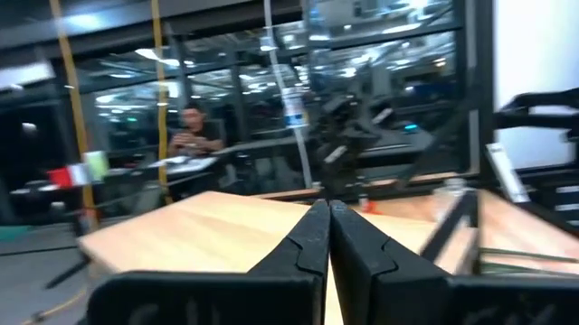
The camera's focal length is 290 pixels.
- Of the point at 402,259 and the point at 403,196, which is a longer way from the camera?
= point at 403,196
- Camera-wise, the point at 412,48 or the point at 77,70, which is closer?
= point at 412,48
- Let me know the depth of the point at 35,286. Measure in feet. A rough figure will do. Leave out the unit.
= 8
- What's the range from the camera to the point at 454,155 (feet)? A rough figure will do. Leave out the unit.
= 3
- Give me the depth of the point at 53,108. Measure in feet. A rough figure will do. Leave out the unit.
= 11
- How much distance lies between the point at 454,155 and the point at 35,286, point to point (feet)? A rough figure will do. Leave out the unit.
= 10
